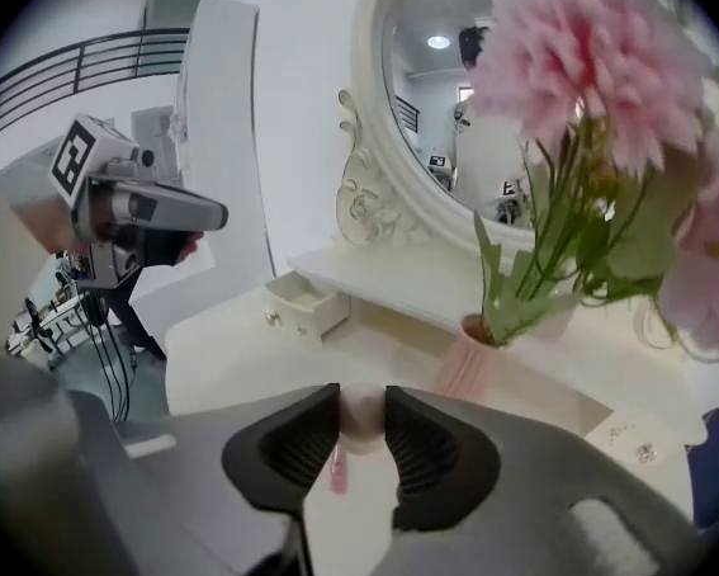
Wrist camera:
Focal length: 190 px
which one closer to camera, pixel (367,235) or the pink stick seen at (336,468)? the pink stick seen at (336,468)
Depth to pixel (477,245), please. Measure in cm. 23.9 centimetres
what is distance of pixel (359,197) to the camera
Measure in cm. 34.0 centimetres
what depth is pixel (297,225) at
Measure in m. 0.607 metres
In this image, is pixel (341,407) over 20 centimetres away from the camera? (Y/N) N
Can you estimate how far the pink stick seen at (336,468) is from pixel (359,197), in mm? 397 millimetres
